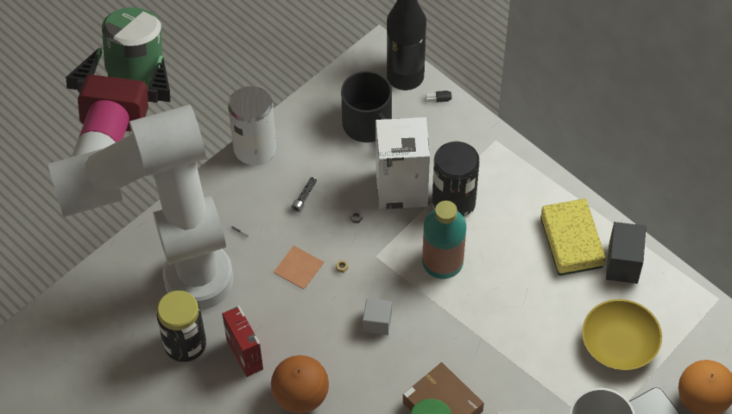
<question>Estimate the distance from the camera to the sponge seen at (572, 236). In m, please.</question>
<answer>2.40</answer>
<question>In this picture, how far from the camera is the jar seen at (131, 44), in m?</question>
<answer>2.37</answer>
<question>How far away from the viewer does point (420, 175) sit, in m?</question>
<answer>2.39</answer>
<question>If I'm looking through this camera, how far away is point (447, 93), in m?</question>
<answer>2.56</answer>
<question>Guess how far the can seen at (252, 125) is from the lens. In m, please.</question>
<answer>2.41</answer>
